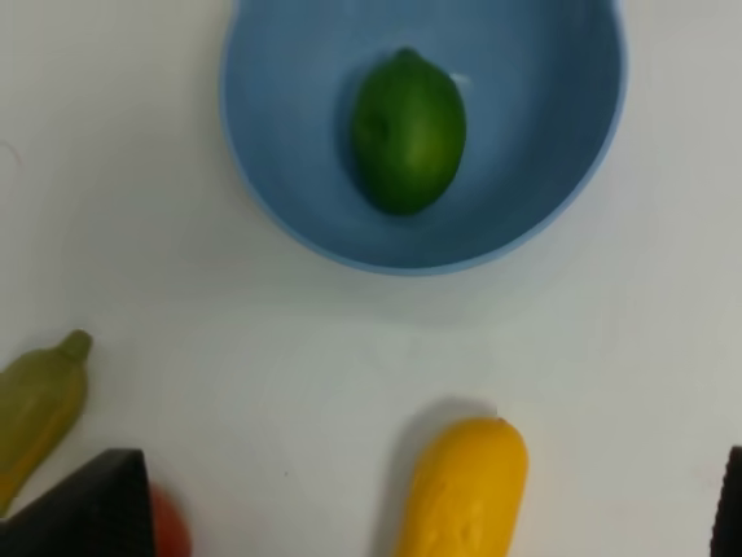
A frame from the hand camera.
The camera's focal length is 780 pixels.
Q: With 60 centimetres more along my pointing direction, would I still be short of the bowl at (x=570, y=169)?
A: no
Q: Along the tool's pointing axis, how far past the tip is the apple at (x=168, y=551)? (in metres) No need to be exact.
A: Approximately 0.22 metres.
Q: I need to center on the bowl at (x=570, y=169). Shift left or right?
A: Confirmed: right.
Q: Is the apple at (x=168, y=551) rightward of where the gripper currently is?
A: no
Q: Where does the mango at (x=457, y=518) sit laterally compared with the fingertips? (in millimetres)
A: 18 millimetres to the right.
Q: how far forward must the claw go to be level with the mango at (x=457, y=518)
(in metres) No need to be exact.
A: Close to 0.21 metres.
